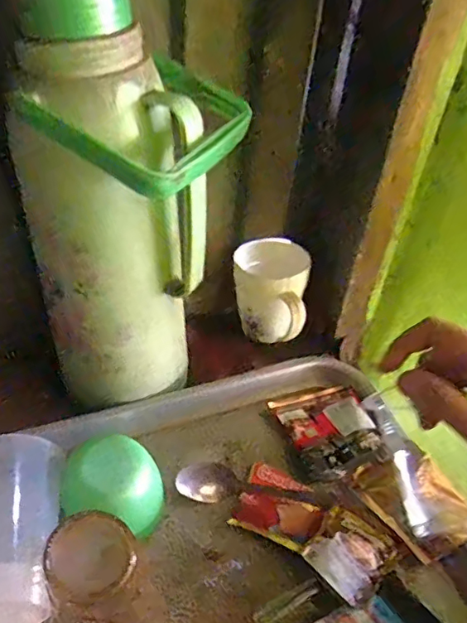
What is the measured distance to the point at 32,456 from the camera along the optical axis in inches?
16.41

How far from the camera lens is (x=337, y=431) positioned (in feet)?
1.687

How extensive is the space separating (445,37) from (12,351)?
46.3 cm

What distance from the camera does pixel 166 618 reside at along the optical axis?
0.395 metres

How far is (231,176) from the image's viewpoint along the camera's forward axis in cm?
60.5

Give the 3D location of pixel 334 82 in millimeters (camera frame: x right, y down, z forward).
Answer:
(89, -204, 542)

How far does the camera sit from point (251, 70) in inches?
21.37

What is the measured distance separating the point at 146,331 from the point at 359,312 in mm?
258

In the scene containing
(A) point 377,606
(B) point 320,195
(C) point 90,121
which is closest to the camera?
(C) point 90,121

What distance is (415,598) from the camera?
0.402 meters

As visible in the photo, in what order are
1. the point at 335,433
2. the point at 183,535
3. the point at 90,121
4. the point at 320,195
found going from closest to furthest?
the point at 90,121 < the point at 183,535 < the point at 335,433 < the point at 320,195

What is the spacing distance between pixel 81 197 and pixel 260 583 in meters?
0.349

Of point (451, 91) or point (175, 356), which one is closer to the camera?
point (451, 91)

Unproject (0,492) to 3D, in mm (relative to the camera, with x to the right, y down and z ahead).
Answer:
(-196, 152, 404)

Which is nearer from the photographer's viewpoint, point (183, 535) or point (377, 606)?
point (377, 606)

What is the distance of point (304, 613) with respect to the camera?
413 mm

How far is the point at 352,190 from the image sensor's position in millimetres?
544

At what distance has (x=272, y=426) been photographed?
0.525 m

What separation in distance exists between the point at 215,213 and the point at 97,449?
0.313 meters

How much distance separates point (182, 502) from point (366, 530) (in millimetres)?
162

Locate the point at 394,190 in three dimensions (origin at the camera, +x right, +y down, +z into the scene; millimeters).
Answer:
(140, -102, 518)

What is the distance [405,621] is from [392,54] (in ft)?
1.439
